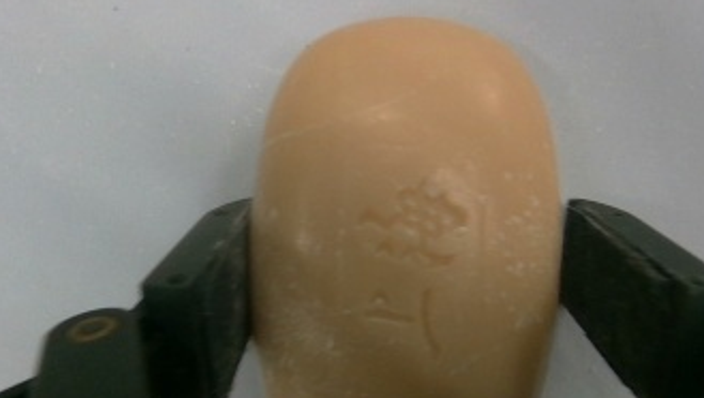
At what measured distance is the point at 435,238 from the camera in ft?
0.229

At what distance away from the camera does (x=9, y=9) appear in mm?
106

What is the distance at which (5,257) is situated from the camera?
0.108m

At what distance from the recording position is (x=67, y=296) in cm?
10.7

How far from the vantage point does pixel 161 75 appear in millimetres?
104

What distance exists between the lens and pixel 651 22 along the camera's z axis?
9.7cm

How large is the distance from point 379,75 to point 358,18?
34 mm

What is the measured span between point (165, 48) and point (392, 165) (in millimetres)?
64

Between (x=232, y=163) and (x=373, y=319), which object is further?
(x=232, y=163)

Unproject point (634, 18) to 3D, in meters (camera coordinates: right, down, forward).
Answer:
(0.061, -0.039, 0.097)

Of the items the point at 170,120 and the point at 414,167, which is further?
the point at 170,120

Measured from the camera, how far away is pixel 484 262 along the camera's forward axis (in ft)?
0.232

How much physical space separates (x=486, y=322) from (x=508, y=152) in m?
0.027

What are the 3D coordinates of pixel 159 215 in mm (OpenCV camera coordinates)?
(-43, 4, 105)

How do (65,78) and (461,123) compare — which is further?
(65,78)

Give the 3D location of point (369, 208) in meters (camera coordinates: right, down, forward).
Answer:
(0.003, 0.001, 0.071)

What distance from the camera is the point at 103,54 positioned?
0.344 feet

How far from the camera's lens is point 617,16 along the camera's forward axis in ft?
0.319

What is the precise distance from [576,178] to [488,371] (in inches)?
1.95

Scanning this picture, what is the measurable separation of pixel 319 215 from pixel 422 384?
0.102 ft

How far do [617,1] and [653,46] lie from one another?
0.49 inches
